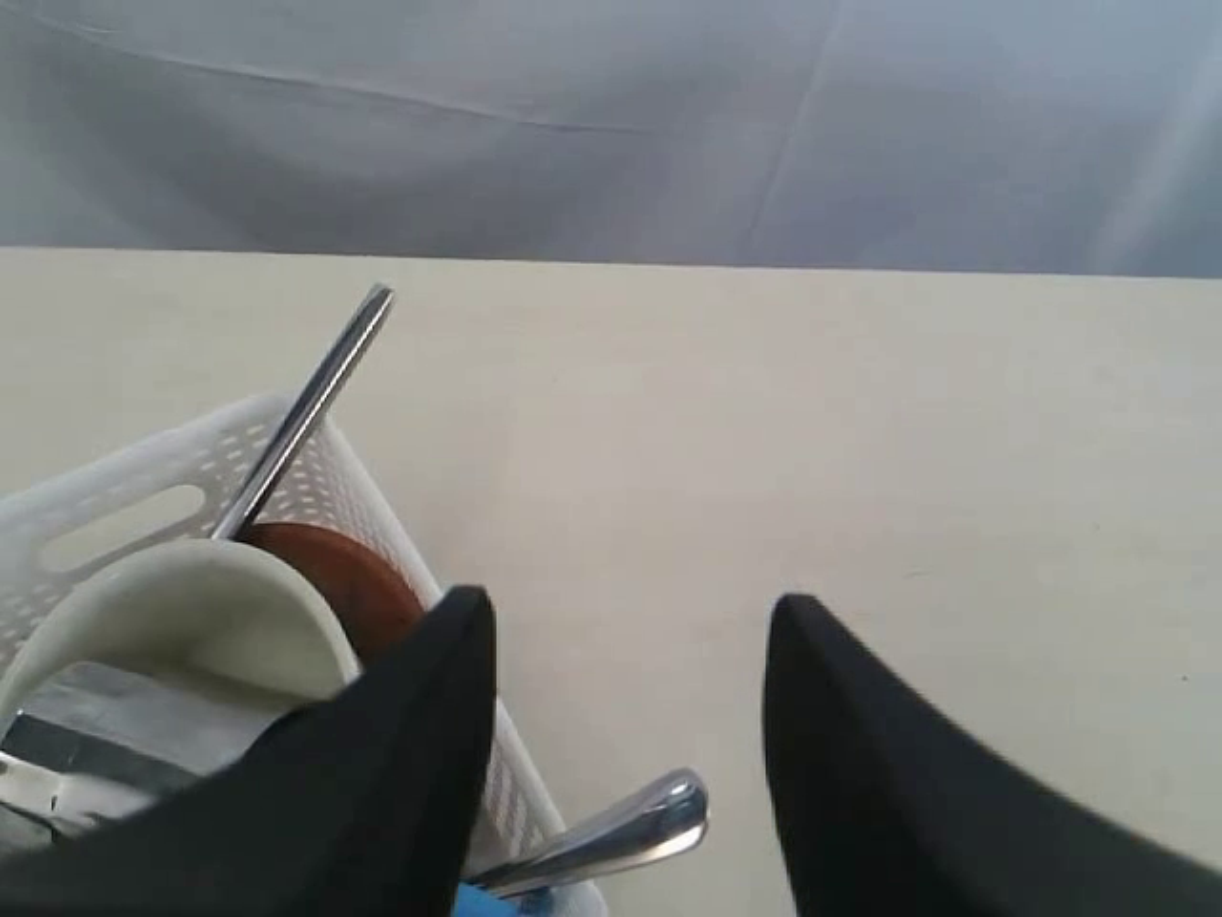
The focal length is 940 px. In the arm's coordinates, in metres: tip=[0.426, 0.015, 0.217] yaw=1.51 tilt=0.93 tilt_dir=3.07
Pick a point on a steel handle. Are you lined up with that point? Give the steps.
Steel handle: at (611, 831)
Spot straight below the gripper: (590, 844)
Gap right in the picture ≈ 0.005 m
Gap up in the picture ≈ 0.002 m
Picture right, in the arm's axes = (cos(yaw), sin(yaw)) = (cos(1.51), sin(1.51)) = (0.061, 0.998)
Picture up, in the arm's axes = (-sin(yaw), cos(yaw)) = (-0.998, 0.061)
Move = gap right × picture right + gap up × picture up = 0.005 × (0.061, 0.998) + 0.002 × (-0.998, 0.061) = (-0.002, 0.005) m
Goal = tip + move = (0.426, 0.015) + (-0.002, 0.005) = (0.424, 0.020) m
Length of the move = √((-0.002)² + 0.005²) = 0.005 m
Lined up (within 0.02 m)? 0.005 < 0.02, so yes
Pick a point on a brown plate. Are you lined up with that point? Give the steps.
Brown plate: at (344, 572)
Spot straight below the gripper: (590, 844)
Gap right in the picture ≈ -0.082 m
Gap up in the picture ≈ 0.089 m
Picture right, in the arm's axes = (cos(yaw), sin(yaw)) = (cos(1.51), sin(1.51)) = (0.061, 0.998)
Picture up, in the arm's axes = (-sin(yaw), cos(yaw)) = (-0.998, 0.061)
Move = gap right × picture right + gap up × picture up = -0.082 × (0.061, 0.998) + 0.089 × (-0.998, 0.061) = (-0.094, -0.076) m
Goal = tip + move = (0.426, 0.015) + (-0.094, -0.076) = (0.332, -0.061) m
Length of the move = √((-0.094)² + (-0.076)²) = 0.121 m
Lined up (within 0.02 m)? 0.121 ≥ 0.02, so no
